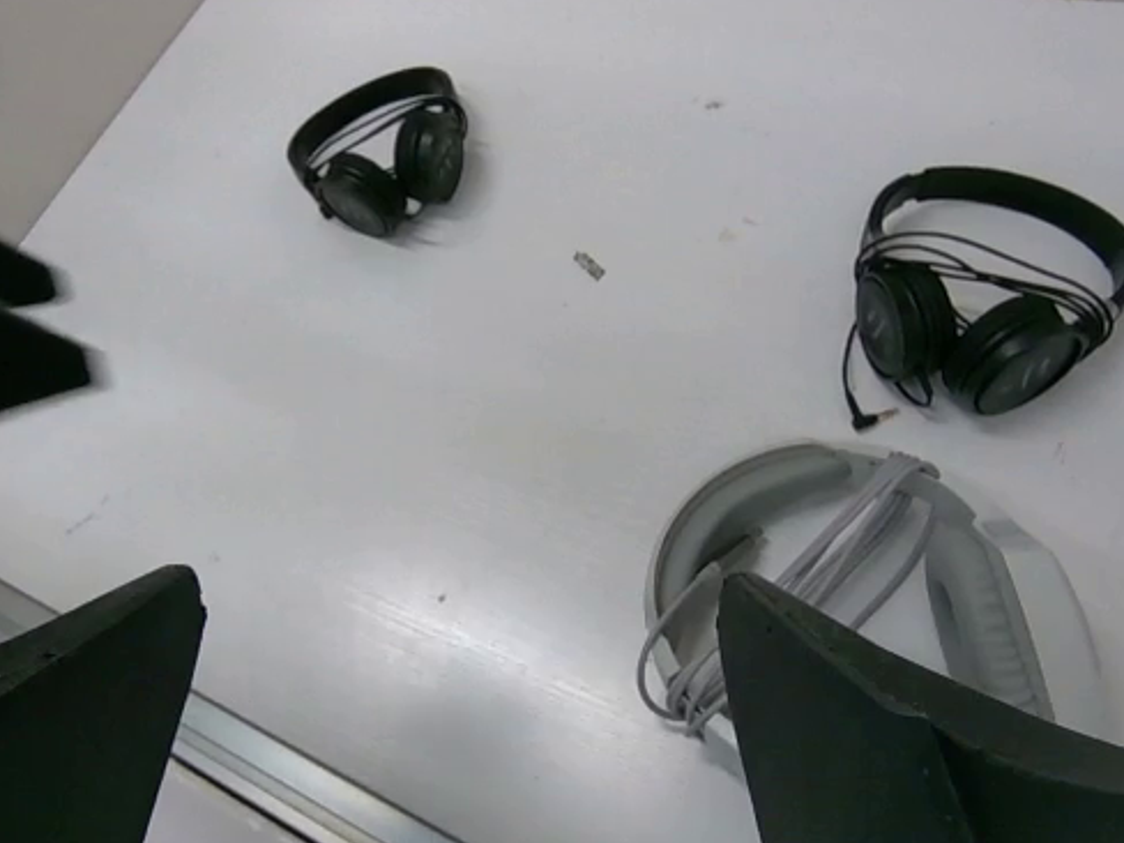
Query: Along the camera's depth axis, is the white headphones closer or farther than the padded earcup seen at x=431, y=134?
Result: Closer
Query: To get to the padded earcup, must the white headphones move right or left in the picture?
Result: Left
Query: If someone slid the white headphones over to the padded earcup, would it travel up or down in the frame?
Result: Up
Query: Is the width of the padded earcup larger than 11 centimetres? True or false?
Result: False
